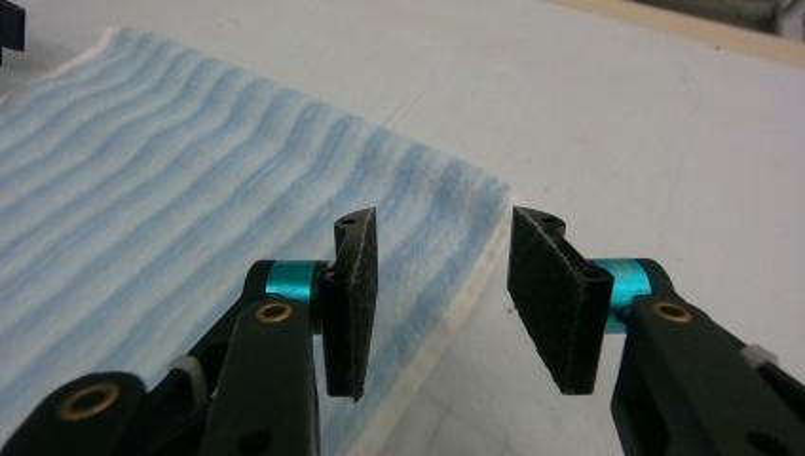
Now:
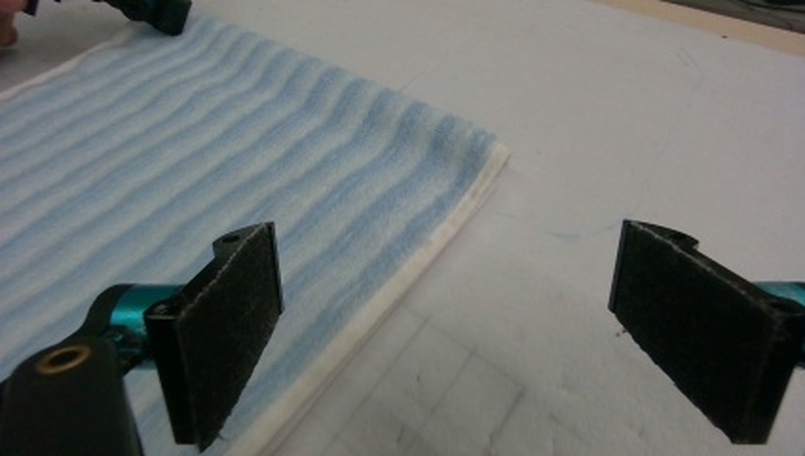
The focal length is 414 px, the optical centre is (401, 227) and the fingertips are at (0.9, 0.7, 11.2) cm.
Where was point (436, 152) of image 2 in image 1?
[443, 204]
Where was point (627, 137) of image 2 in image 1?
[638, 168]
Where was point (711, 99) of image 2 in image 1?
[715, 121]
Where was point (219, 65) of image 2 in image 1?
[178, 99]
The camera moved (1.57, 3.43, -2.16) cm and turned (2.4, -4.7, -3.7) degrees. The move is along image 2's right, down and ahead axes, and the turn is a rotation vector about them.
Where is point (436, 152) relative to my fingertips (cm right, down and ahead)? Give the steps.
Same point in image 1: (443, 204)
Lens distortion: small
Corrected for the turn = (443, 204) rotated by (-2.4, 4.7, 3.7) degrees = (478, 225)
Shift in y = 225 − 152 = 73 px
Pixels from centre = 225 − 227 = -2 px
Depth = (focal length × move down − pixels from centre × move ahead) ÷ shift = (414 × 3.43 − (-2) × (-2.16)) ÷ 73 = (1420.02 − 4.32) ÷ 73 = 1415.7 ÷ 73 = 19.4 cm
Right of the camera = (x − centre x) × depth ÷ focal length = (436 − 401) × 19.4 ÷ 414 = 1.6 cm
Down from the camera = (y − centre y) × depth ÷ focal length = (152 − 227) × 19.4 ÷ 414 = -3.5 cm
From the fingertips = (right, down, depth) − fingertips = (1.6, -3.5, 19.4) − (0.9, 0.7, 11.2) = (0.7, -4.2, 8.2) cm
Is that point where the fingertips would close? no
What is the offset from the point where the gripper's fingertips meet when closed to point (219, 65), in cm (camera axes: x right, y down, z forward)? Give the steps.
Same point in image 1: (178, 99)
Lens distortion: small
Corrected for the turn = (178, 99) rotated by (-2.4, 4.7, 3.7) degrees = (230, 110)
Shift in y = 110 − 65 = 45 px
Pixels from centre = 110 − 227 = -117 px
Depth = (focal length × move down − pixels from centre × move ahead) ÷ shift = (414 × 3.43 − (-117) × (-2.16)) ÷ 45 = (1420.02 − 252.72) ÷ 45 = 1167.3 ÷ 45 = 25.9 cm
Right of the camera ≈ -11.6 cm
Down from the camera ≈ -10.2 cm
From the fingertips = (right, down, depth) − fingertips = (-11.6, -10.2, 25.9) − (0.9, 0.7, 11.2) = (-12.5, -10.9, 14.7) cm
Is that point where the fingertips would close? no
